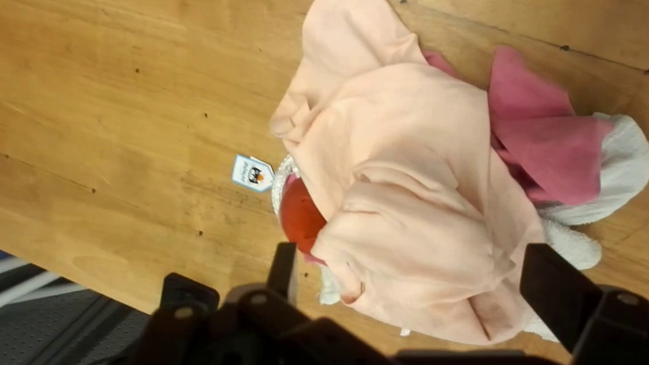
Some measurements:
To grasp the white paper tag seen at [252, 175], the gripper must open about 3.4 cm.
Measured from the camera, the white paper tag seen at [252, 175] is 47.0 cm away.
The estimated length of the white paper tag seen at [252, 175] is 4.8 cm.
